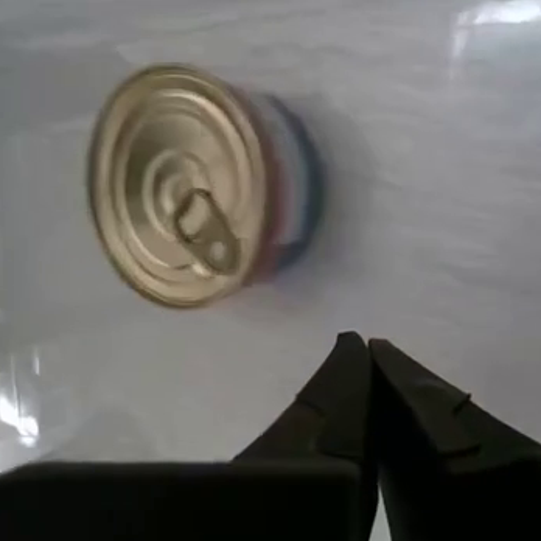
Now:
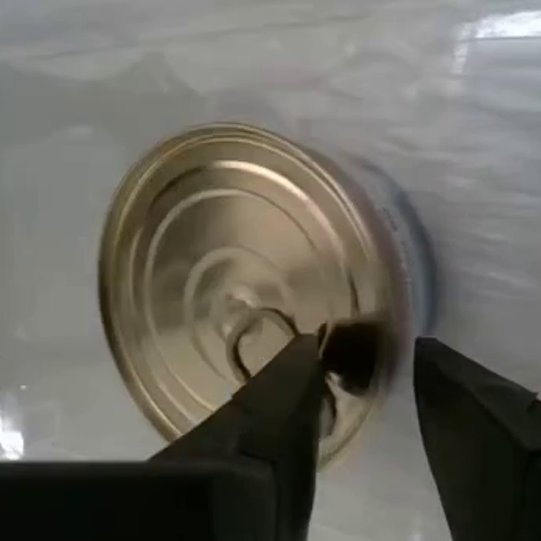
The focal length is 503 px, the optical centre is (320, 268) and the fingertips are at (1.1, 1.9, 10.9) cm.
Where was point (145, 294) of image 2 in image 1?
[120, 192]
